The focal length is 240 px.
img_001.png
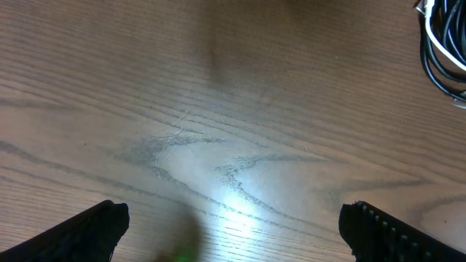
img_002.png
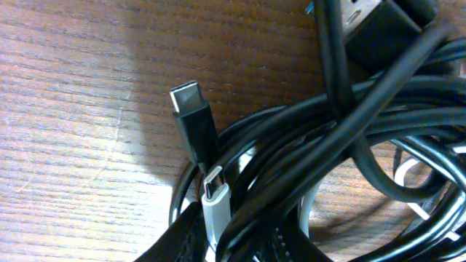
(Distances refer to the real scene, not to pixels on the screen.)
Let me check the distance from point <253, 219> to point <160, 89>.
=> It comes to 5.2 centimetres.
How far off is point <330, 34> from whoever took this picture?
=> Somewhere near 6.6 centimetres.
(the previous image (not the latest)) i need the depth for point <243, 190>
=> 24.9 centimetres.
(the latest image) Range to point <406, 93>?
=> Its depth is about 7.4 centimetres.
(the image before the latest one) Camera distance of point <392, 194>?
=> Depth: 24.8 centimetres.
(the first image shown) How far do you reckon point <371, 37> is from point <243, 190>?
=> Close to 18.9 centimetres.
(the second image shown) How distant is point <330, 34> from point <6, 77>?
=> 10.0 centimetres
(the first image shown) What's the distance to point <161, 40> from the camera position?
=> 21.2 centimetres from the camera.
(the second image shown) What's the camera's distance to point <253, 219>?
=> It's roughly 7.4 centimetres from the lens.
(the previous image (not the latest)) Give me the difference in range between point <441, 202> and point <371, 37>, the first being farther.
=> Depth difference is 4.1 centimetres.
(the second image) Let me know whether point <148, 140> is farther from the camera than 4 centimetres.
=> Yes.
